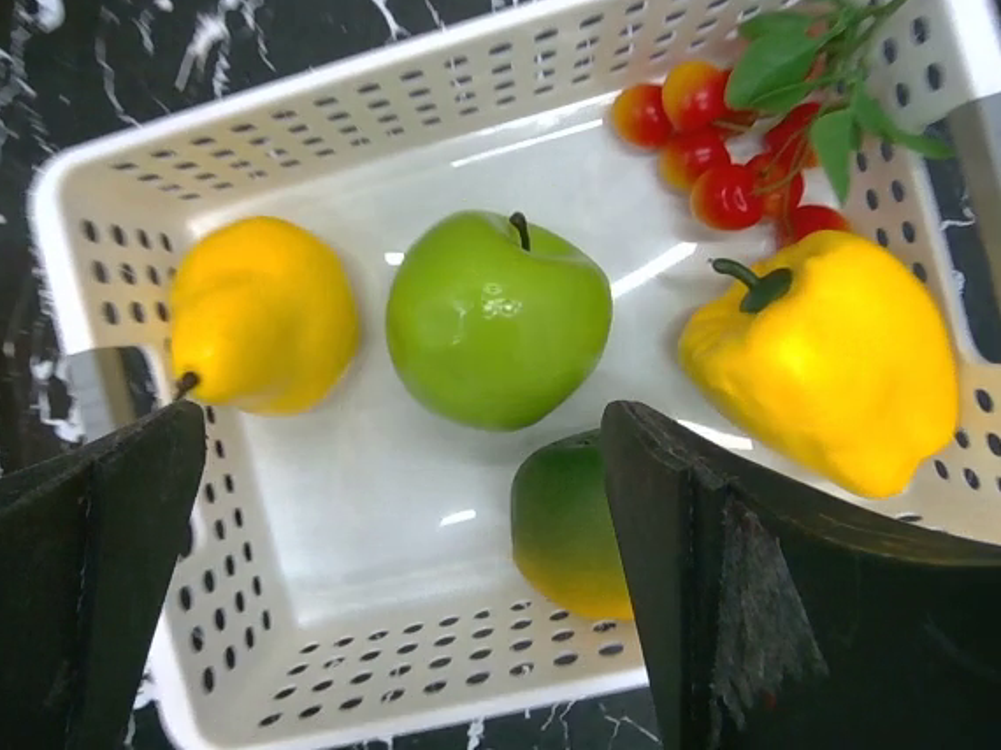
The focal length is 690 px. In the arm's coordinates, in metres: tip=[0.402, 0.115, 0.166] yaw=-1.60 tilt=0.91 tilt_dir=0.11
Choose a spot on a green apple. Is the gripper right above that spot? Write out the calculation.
Green apple: at (496, 318)
Going straight down, the gripper lands at: (449, 390)
Offset right in the picture ≈ 0.015 m
Offset up in the picture ≈ 0.023 m
Picture right, in the arm's axes = (cos(yaw), sin(yaw)) = (cos(-1.60), sin(-1.60)) = (-0.029, -1.000)
Picture up, in the arm's axes = (-sin(yaw), cos(yaw)) = (1.000, -0.029)
Move = offset right × picture right + offset up × picture up = 0.015 × (-0.029, -1.000) + 0.023 × (1.000, -0.029) = (0.023, -0.016) m
Target = tip + move = (0.402, 0.115) + (0.023, -0.016) = (0.425, 0.099) m
Length of the move = √(0.023² + (-0.016)²) = 0.028 m
Lined up (within 0.02 m)? 0.028 ≥ 0.02, so no
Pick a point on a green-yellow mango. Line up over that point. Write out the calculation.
Green-yellow mango: at (573, 529)
Going straight down, the gripper lands at: (449, 390)
Offset right in the picture ≈ 0.039 m
Offset up in the picture ≈ -0.044 m
Picture right, in the arm's axes = (cos(yaw), sin(yaw)) = (cos(-1.60), sin(-1.60)) = (-0.029, -1.000)
Picture up, in the arm's axes = (-sin(yaw), cos(yaw)) = (1.000, -0.029)
Move = offset right × picture right + offset up × picture up = 0.039 × (-0.029, -1.000) + (-0.044) × (1.000, -0.029) = (-0.045, -0.038) m
Target = tip + move = (0.402, 0.115) + (-0.045, -0.038) = (0.357, 0.077) m
Length of the move = √((-0.045)² + (-0.038)²) = 0.059 m
Lined up before moving (within 0.02 m)? 0.059 ≥ 0.02, so no
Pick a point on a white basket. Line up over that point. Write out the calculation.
White basket: at (457, 74)
Going straight down, the gripper lands at: (449, 390)
Offset right in the picture ≈ 0.002 m
Offset up in the picture ≈ 0.105 m
Picture right, in the arm's axes = (cos(yaw), sin(yaw)) = (cos(-1.60), sin(-1.60)) = (-0.029, -1.000)
Picture up, in the arm's axes = (-sin(yaw), cos(yaw)) = (1.000, -0.029)
Move = offset right × picture right + offset up × picture up = 0.002 × (-0.029, -1.000) + 0.105 × (1.000, -0.029) = (0.105, -0.005) m
Target = tip + move = (0.402, 0.115) + (0.105, -0.005) = (0.507, 0.110) m
Length of the move = √(0.105² + (-0.005)²) = 0.105 m
Lined up before moving (within 0.02 m)? 0.105 ≥ 0.02, so no
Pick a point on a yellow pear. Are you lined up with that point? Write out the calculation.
Yellow pear: at (260, 313)
Going straight down, the gripper lands at: (449, 390)
Offset right in the picture ≈ -0.062 m
Offset up in the picture ≈ 0.025 m
Picture right, in the arm's axes = (cos(yaw), sin(yaw)) = (cos(-1.60), sin(-1.60)) = (-0.029, -1.000)
Picture up, in the arm's axes = (-sin(yaw), cos(yaw)) = (1.000, -0.029)
Move = offset right × picture right + offset up × picture up = -0.062 × (-0.029, -1.000) + 0.025 × (1.000, -0.029) = (0.027, 0.061) m
Target = tip + move = (0.402, 0.115) + (0.027, 0.061) = (0.429, 0.176) m
Length of the move = √(0.027² + 0.061²) = 0.067 m
Lined up (within 0.02 m)? 0.067 ≥ 0.02, so no
